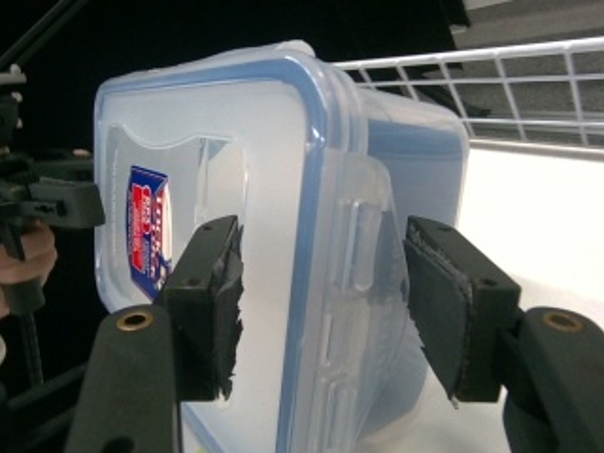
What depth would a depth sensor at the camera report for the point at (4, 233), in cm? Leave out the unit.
22.7

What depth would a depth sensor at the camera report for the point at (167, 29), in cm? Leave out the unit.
109.1

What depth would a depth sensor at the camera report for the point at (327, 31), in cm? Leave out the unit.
136.4

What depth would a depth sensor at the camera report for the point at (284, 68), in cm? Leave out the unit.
9.5

